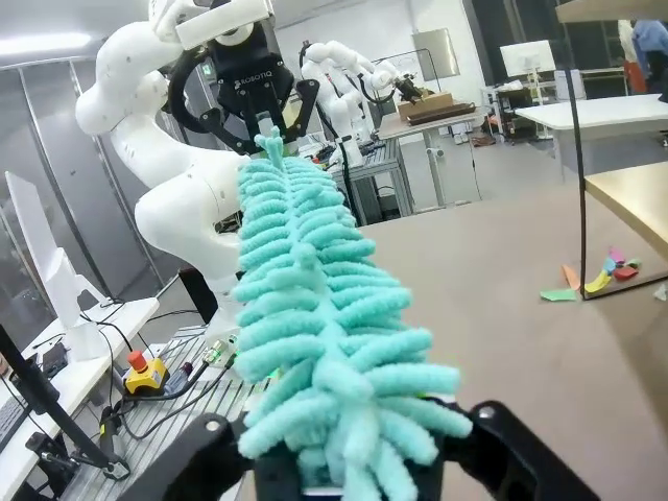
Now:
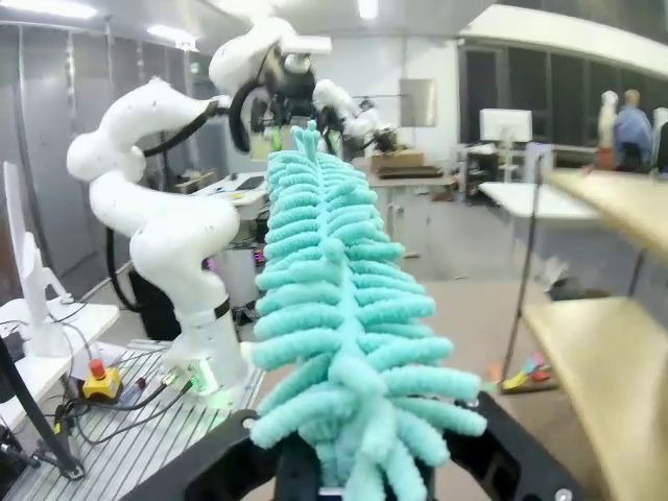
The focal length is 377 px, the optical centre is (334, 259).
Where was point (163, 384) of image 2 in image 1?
[205, 363]
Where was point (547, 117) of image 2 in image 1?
[566, 44]
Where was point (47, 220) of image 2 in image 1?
[91, 245]
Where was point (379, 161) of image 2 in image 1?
[406, 110]
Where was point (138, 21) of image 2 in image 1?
hidden
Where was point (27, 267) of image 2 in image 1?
[51, 272]
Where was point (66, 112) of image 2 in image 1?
[87, 138]
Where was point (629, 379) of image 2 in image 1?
out of view
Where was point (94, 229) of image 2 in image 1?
[141, 243]
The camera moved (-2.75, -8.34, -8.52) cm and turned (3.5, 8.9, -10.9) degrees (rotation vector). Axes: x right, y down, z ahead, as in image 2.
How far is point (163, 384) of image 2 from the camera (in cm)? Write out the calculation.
In image 1: (205, 363)
Lens distortion: too large to triangulate
Depth ≈ 70.9 cm
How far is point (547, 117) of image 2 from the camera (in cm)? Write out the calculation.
In image 1: (566, 44)
Lens distortion: too large to triangulate
Depth ≈ 562.3 cm
